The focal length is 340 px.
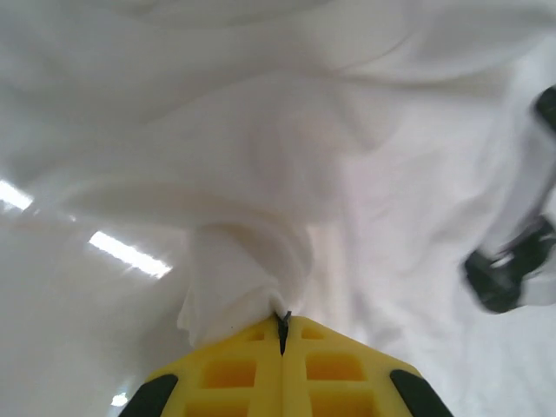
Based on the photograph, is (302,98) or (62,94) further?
(302,98)

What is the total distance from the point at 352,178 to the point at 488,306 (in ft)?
0.435

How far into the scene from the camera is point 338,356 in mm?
71

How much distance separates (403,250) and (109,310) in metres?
0.139

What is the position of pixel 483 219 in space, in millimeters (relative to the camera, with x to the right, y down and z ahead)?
(104, 6, 172)

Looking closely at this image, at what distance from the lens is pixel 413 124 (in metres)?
0.139

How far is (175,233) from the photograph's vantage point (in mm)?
139

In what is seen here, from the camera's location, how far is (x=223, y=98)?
0.117 metres

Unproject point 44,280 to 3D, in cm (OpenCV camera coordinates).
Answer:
(-9.2, 2.8, 13.3)

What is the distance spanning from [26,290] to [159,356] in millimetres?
68

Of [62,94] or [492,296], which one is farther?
[492,296]

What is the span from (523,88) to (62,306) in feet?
0.707

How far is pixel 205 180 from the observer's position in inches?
5.00

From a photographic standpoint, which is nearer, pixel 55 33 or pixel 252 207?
pixel 55 33

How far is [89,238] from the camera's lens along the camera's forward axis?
13.1 cm

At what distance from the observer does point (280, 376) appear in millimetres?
62

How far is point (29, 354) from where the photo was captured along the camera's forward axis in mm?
144
